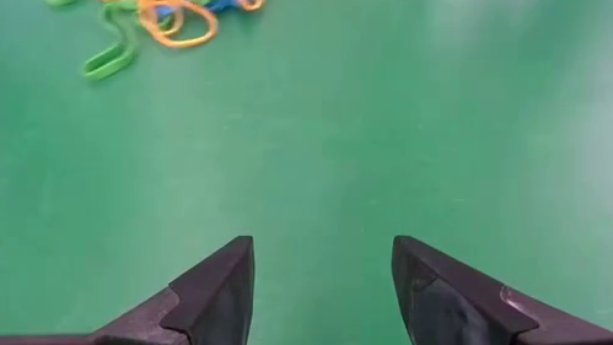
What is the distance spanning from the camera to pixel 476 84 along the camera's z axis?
0.24 meters

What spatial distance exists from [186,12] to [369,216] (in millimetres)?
193

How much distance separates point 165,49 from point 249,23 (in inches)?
2.32

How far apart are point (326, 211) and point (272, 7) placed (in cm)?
16.2

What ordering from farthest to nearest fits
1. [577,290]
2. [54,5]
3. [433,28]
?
1. [54,5]
2. [433,28]
3. [577,290]

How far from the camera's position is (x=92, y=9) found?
0.28 meters

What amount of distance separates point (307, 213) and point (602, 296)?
13.0 centimetres

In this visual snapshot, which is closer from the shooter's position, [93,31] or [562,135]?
[562,135]

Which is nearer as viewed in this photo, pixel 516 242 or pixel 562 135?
pixel 516 242

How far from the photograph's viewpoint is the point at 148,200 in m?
0.20

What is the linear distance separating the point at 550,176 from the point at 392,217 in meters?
0.08

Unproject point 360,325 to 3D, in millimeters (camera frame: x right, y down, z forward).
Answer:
(22, 64, 164)

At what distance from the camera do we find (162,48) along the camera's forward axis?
0.26 meters

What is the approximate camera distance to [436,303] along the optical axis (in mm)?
81

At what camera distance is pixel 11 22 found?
276mm

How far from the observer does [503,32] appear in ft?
0.86

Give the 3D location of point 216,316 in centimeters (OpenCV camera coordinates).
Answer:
(-1.6, 2.5, 6.9)

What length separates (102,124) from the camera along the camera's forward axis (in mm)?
224

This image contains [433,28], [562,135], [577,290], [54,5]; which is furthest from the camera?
[54,5]

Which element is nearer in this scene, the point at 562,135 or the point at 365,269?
the point at 365,269

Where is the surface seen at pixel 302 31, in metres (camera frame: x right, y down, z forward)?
(-0.003, -0.093, 0.265)

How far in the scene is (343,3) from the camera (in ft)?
0.92

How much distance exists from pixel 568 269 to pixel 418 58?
5.59 inches
